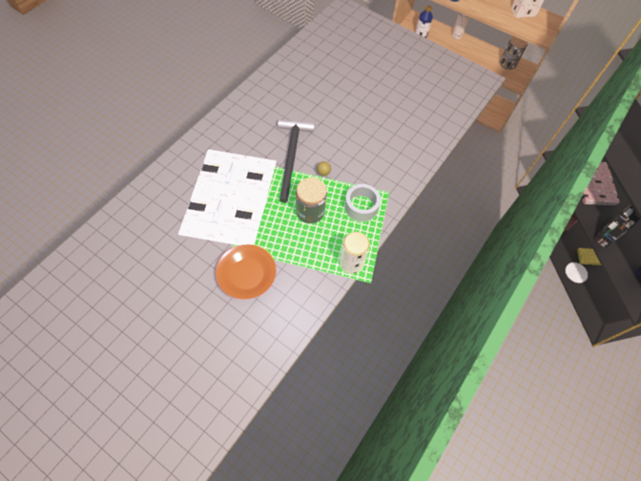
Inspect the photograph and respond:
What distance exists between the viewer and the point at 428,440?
25.02 inches

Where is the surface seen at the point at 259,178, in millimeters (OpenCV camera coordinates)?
(-180, -182, 1398)

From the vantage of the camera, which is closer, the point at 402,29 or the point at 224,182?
the point at 224,182

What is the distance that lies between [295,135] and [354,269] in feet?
1.56

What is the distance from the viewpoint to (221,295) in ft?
4.03

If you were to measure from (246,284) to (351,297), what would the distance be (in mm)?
891

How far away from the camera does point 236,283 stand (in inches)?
48.78

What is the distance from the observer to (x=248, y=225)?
132.4 cm

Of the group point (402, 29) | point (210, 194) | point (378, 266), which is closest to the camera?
point (210, 194)

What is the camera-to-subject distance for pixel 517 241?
1.07 m

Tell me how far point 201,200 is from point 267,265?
0.935ft

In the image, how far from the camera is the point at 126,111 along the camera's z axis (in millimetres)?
2470

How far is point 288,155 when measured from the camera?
4.640 ft

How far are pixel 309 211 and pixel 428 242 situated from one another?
107.4cm

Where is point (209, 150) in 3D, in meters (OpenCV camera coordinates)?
(-0.338, -0.274, 1.437)

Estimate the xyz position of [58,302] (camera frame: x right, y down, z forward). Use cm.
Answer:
(-66.5, 15.6, 119.8)

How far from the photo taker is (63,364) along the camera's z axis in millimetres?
1129

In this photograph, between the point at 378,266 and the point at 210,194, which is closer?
the point at 210,194

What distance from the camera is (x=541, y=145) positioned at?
2498mm

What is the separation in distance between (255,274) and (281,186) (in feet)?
0.91

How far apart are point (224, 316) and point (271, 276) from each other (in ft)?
0.51

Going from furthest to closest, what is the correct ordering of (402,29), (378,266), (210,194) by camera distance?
(378,266)
(402,29)
(210,194)
